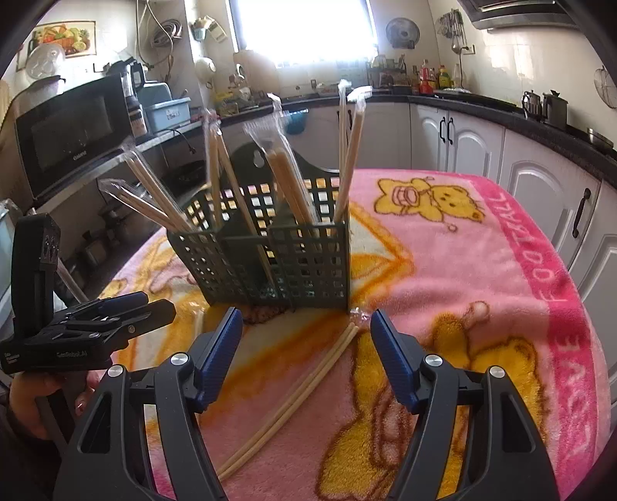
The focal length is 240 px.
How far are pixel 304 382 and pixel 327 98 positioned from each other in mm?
1387

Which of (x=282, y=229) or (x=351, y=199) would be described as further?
(x=351, y=199)

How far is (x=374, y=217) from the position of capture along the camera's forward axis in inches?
14.43

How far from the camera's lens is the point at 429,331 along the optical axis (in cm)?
19.0

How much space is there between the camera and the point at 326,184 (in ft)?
0.746

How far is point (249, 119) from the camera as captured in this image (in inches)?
47.82

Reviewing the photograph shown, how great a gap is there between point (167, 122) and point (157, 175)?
0.458 metres

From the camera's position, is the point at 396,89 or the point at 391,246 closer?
the point at 391,246

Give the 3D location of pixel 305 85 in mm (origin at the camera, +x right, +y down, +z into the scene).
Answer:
(-6, -1317, 1515)

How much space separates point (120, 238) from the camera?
73.2 cm

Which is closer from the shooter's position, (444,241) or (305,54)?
(444,241)

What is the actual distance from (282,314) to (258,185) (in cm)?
13.9

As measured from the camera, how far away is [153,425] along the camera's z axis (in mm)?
146

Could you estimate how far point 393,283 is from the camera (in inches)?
9.91

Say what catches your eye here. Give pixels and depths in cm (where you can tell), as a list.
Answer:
- microwave [69,131]
- dark green slotted utensil basket [278,262]: 21.0 cm

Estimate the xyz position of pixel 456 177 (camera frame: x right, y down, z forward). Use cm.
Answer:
(36.0, -18.2, 46.4)

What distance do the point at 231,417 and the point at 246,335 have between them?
0.296ft

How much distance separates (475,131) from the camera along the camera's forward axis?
0.632 metres
